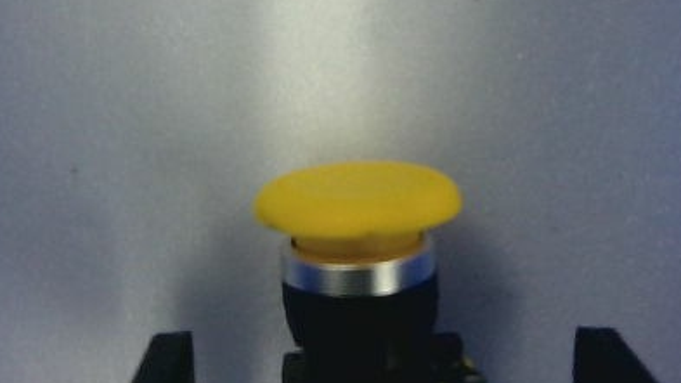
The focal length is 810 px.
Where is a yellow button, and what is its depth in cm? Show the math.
Position in the image: (359, 212)
Edges: (255, 211), (458, 211)
Apparent span = 458 - 255 = 203 px
Physical span ~ 4.0 cm
Depth = focal length * physical span / apparent span = 810 * 4.0 / 203 = 16.0 cm
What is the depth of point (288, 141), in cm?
17.3
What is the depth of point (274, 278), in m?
0.17
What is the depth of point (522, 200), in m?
0.17
